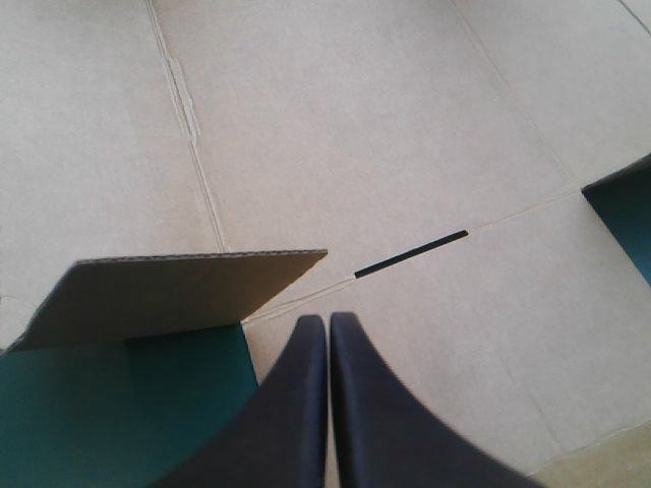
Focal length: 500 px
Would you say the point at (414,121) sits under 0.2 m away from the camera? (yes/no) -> no
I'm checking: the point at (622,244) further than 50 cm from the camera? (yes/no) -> no
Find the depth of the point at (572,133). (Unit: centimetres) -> It's roughly 30.3 cm from the lens.
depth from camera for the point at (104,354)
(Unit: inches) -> That's 9.6 in.
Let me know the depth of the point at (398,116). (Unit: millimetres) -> 311 mm.
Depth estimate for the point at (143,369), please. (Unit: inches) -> Maybe 9.5 in.
